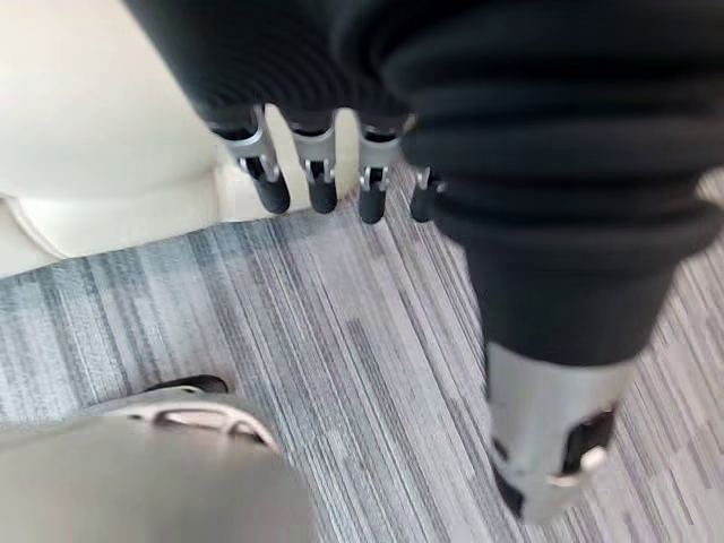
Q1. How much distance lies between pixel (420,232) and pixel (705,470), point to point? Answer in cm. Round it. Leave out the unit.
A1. 84

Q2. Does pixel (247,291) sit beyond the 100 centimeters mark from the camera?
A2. No.

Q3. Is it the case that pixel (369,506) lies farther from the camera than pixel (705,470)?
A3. No.

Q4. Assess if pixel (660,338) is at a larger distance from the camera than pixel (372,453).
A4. Yes.

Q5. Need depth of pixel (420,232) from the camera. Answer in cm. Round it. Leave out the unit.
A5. 67

